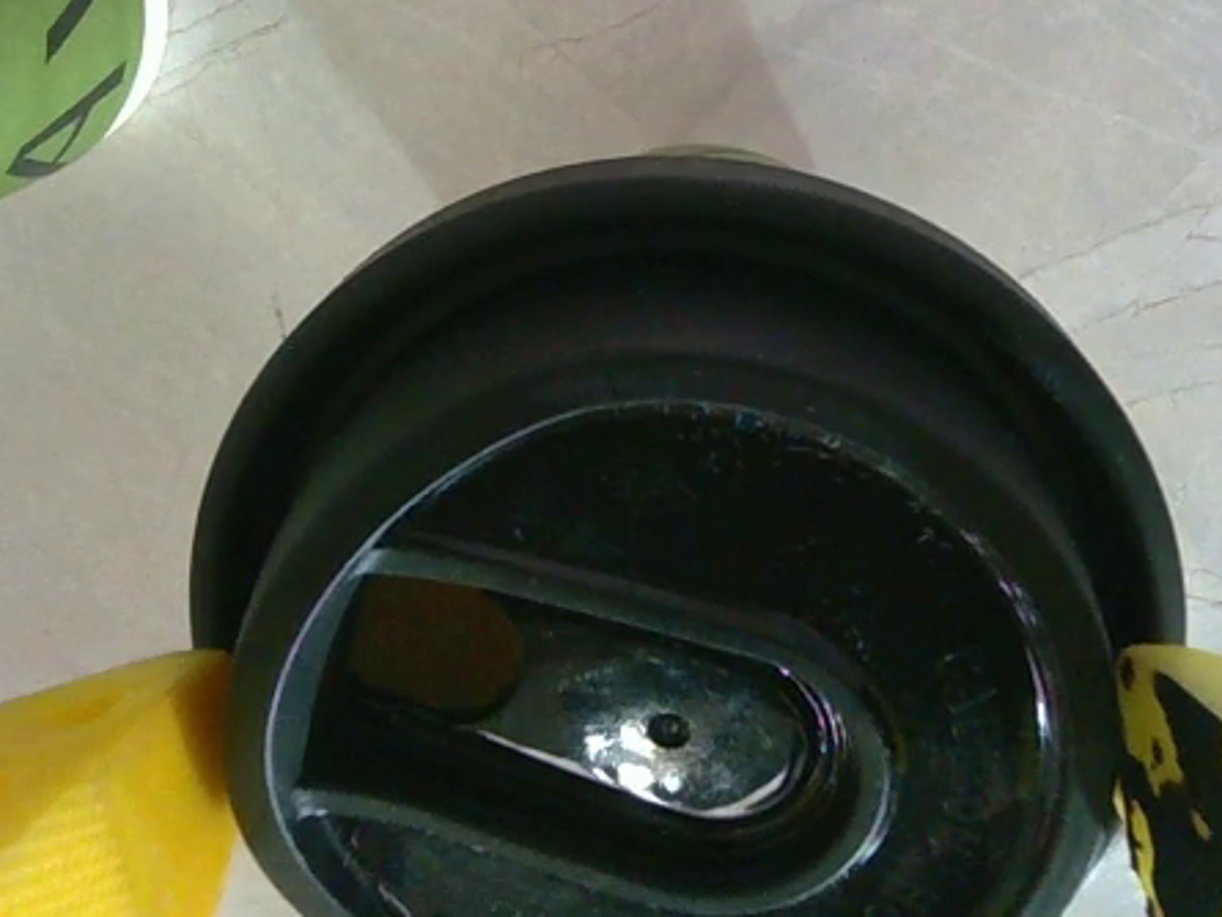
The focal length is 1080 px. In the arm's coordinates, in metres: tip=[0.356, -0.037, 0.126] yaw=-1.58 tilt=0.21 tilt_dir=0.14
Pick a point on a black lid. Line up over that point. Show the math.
Black lid: pixel (685, 572)
Spot straight below the gripper: (674, 707)
Error right in the image: about 0.001 m
Error up in the image: about 0.015 m
Image right, in the arm's axes = (cos(yaw), sin(yaw)) = (cos(-1.58), sin(-1.58)) = (-0.009, -1.000)
Image up, in the arm's axes = (-sin(yaw), cos(yaw)) = (1.000, -0.009)
Move = error right * image right + error up * image up = 0.001 * (-0.009, -1.000) + 0.015 * (1.000, -0.009) = (0.015, -0.001) m
New position = tip + move = (0.356, -0.037) + (0.015, -0.001) = (0.371, -0.038) m
Length of the move = sqrt(0.015^2 + (-0.001)^2) = 0.015 m
Lined up before the move (within 0.02 m)? 0.015 < 0.02, so yes
